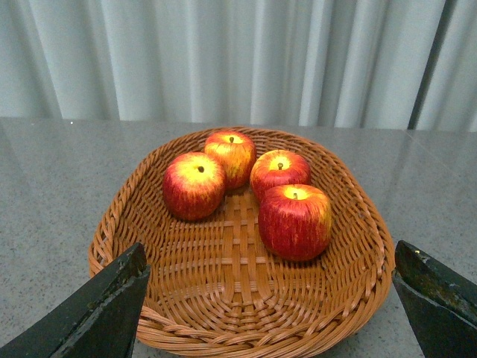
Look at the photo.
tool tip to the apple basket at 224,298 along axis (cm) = 8.9
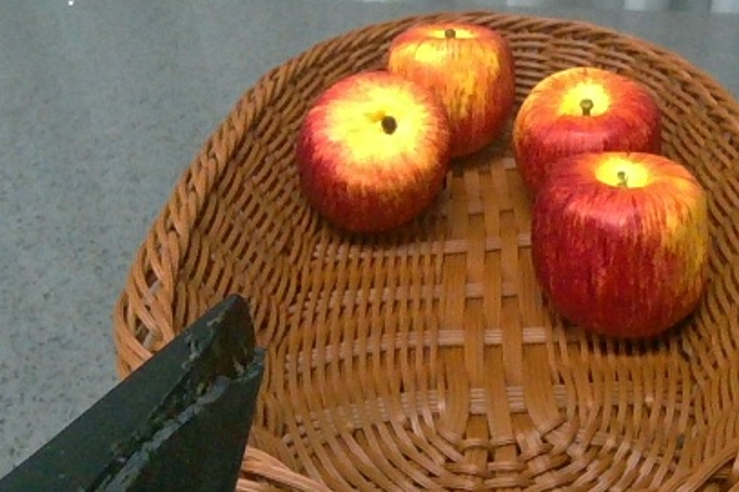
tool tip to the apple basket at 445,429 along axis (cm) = 8.9
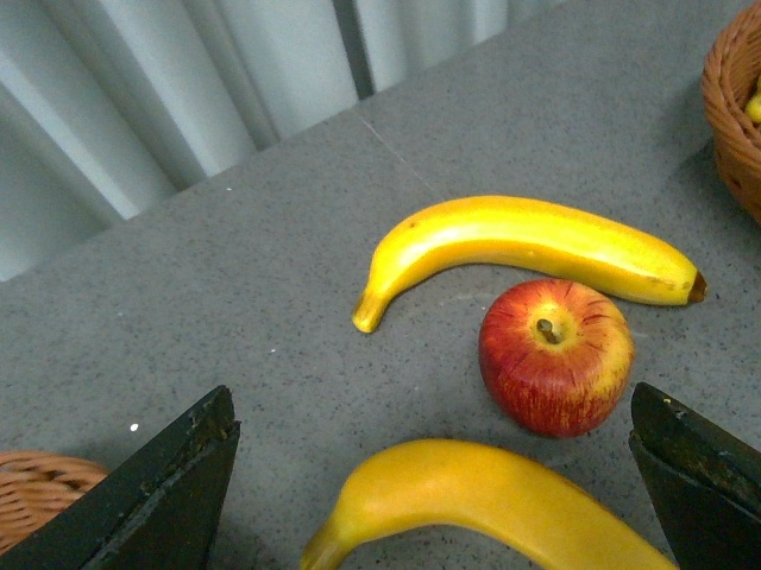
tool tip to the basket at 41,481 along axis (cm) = 5.8
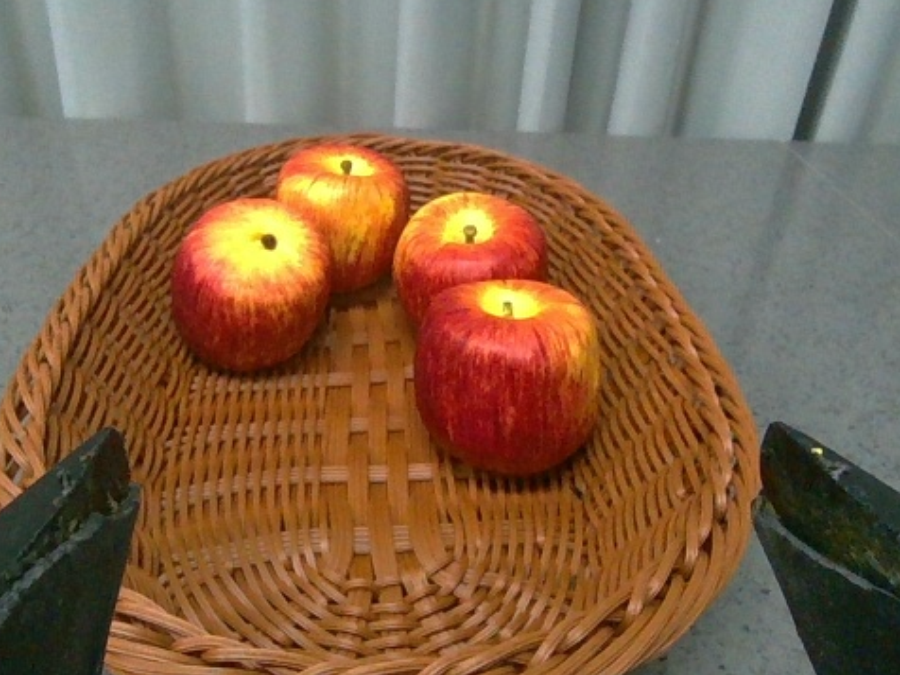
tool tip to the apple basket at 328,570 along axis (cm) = 8.9
